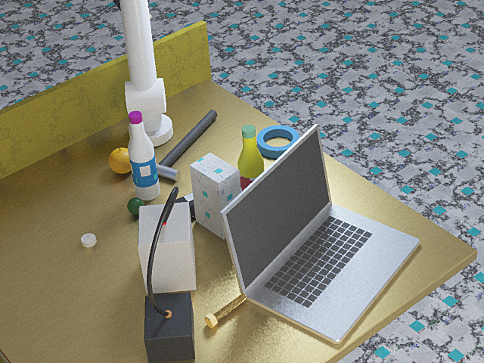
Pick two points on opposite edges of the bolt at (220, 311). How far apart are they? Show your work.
True span ≈ 10.5 cm
Opposite edges: (206, 324), (243, 293)
Span in pixels = √((243 − 206)² + (324 − 293)²) = 48 px
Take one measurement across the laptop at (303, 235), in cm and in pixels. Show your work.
True span ≈ 35.0 cm
Opposite edges: (253, 181), (369, 306)
Span in pixels = √((369 − 253)² + (306 − 181)²) = 171 px
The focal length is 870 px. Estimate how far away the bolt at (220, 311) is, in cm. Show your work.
Depth = focal length × true span / span in pixels = 870 × 10.5 / 48 = 190.3 cm
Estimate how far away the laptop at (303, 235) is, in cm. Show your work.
Depth = focal length × true span / span in pixels = 870 × 35.0 / 171 = 178.1 cm
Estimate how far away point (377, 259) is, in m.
1.883
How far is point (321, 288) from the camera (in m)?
1.826
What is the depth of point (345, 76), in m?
3.834
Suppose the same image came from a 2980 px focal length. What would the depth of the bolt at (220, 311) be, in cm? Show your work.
Depth = focal length × true span / span in pixels = 2980 × 10.5 / 48 = 651.9 cm
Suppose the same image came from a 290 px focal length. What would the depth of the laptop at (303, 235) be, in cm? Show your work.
Depth = focal length × true span / span in pixels = 290 × 35.0 / 171 = 59.4 cm
